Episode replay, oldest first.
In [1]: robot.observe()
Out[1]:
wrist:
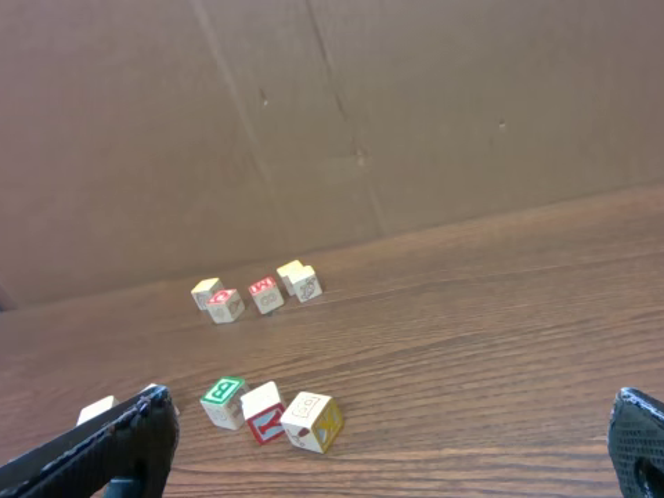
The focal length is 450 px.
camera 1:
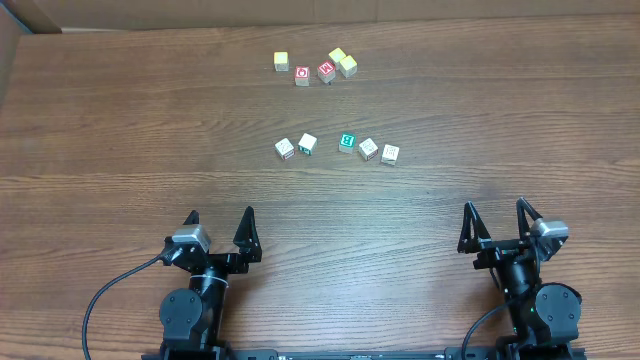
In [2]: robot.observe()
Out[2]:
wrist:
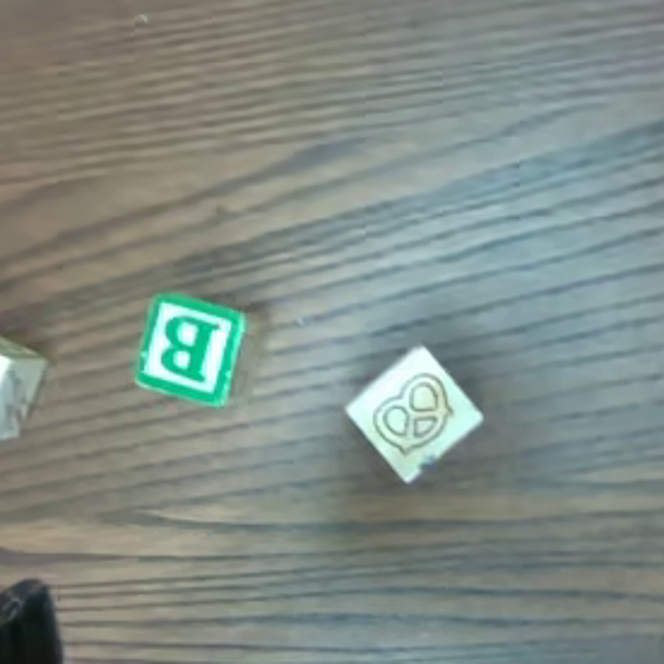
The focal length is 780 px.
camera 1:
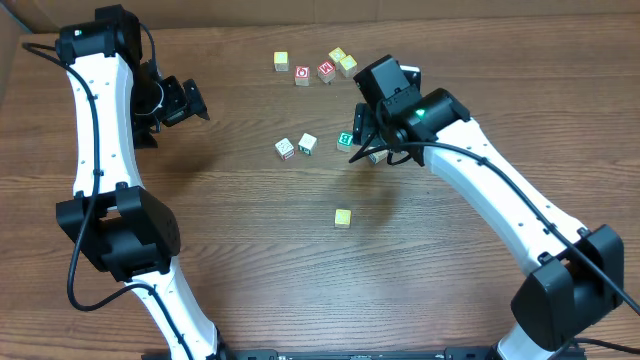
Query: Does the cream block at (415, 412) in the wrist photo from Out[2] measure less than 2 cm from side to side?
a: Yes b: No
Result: b
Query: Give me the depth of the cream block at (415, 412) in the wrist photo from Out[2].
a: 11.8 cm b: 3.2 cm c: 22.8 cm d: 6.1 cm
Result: c
